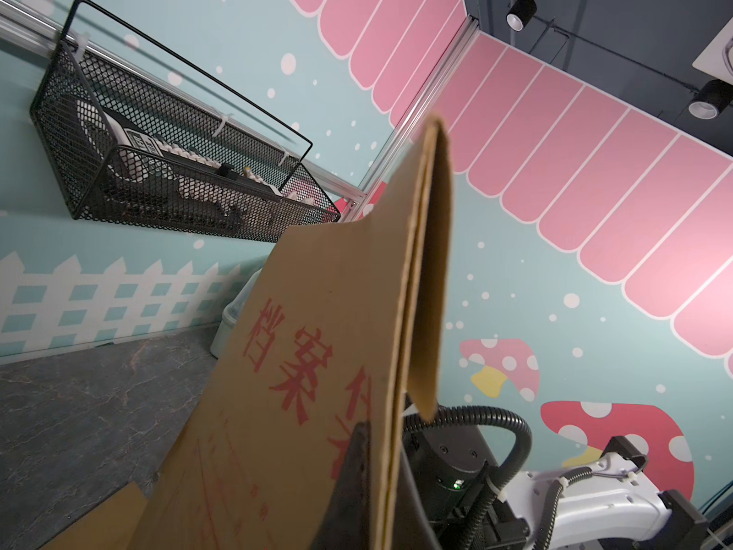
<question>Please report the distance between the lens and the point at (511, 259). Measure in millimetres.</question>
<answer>744 millimetres</answer>
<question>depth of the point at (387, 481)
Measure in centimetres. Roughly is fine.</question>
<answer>7 centimetres</answer>
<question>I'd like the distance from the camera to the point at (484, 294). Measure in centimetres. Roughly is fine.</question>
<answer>77 centimetres</answer>
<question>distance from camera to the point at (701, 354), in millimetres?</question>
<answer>593 millimetres</answer>
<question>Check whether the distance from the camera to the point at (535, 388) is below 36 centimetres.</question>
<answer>No</answer>
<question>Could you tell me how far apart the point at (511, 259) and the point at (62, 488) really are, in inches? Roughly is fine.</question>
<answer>34 inches</answer>
